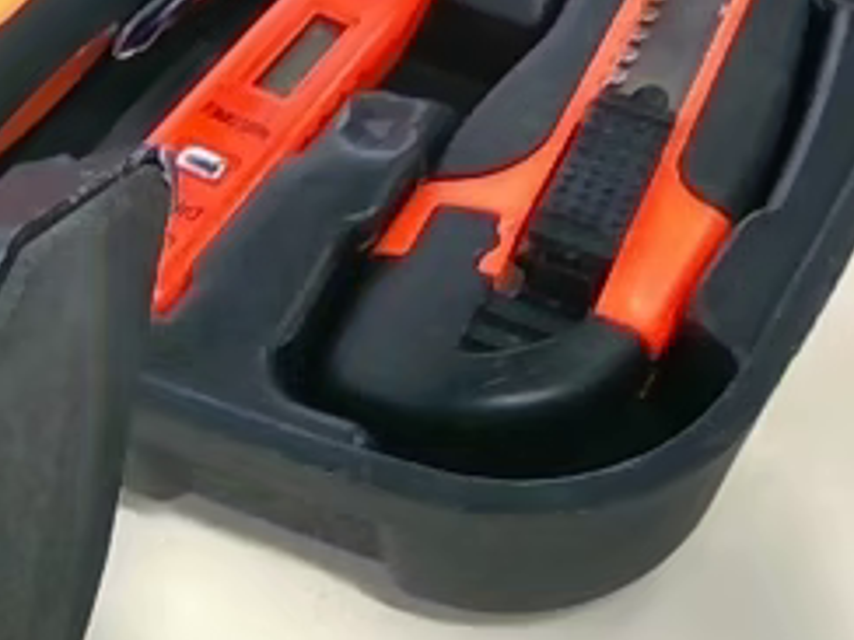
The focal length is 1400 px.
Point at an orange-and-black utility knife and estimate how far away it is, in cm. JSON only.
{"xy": [540, 264], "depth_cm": 16.5}
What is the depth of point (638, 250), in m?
0.166
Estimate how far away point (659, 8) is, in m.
0.197
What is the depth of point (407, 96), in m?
0.200
